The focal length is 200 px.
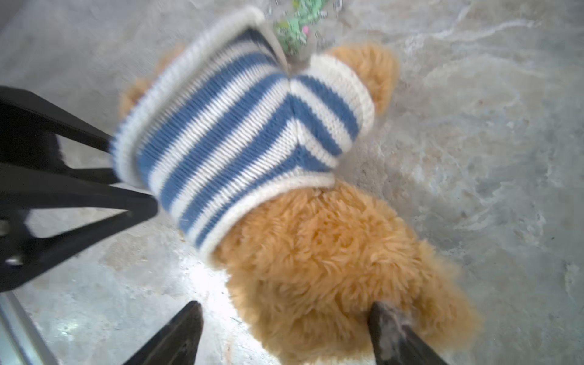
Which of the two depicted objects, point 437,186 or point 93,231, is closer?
point 93,231

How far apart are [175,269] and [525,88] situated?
0.37 metres

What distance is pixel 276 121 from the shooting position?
95mm

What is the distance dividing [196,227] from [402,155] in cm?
19.0

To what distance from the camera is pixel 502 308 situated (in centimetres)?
16.1

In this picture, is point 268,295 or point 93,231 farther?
point 93,231

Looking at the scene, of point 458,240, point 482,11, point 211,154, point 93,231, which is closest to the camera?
point 211,154

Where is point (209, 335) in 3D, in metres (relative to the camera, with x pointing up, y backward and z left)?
(-0.124, -0.196, 0.068)

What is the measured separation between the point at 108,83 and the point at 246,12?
28.8 centimetres

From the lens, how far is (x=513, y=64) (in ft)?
0.63

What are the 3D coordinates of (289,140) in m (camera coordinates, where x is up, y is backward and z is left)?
(0.024, -0.096, -0.004)

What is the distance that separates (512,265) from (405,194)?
0.302 feet

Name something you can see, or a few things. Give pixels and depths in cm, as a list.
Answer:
- blue-and-white striped sweater (240, 126): 9.3 cm

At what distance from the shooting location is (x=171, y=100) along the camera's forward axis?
9.1 centimetres

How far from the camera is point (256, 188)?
0.10m

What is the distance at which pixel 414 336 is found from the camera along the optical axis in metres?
0.07

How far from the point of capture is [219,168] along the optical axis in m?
0.10

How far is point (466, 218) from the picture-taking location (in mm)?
177
